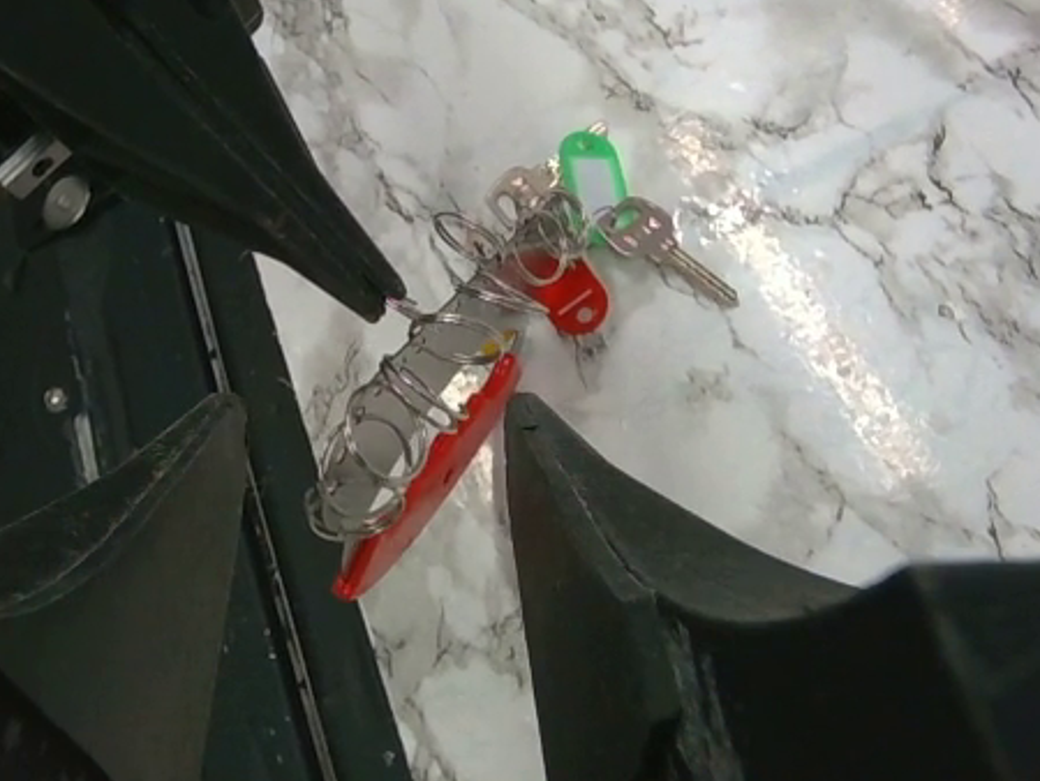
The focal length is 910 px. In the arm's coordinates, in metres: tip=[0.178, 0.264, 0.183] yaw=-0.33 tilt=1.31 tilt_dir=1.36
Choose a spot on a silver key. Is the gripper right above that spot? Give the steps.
Silver key: at (645, 236)
Spot straight below the gripper: (609, 546)
Gap right in the picture: about 0.023 m
Gap up in the picture: about 0.104 m
Picture right, in the arm's axes = (cos(yaw), sin(yaw)) = (cos(-0.33), sin(-0.33)) = (0.946, -0.324)
Picture up, in the arm's axes = (-sin(yaw), cos(yaw)) = (0.324, 0.946)
Move = gap right * picture right + gap up * picture up = 0.023 * (0.946, -0.324) + 0.104 * (0.324, 0.946) = (0.055, 0.091) m
Target = tip + move = (0.178, 0.264) + (0.055, 0.091) = (0.233, 0.355) m
Distance to move = sqrt(0.055^2 + 0.091^2) = 0.106 m
Lined up (within 0.02 m)? 0.106 >= 0.02, so no
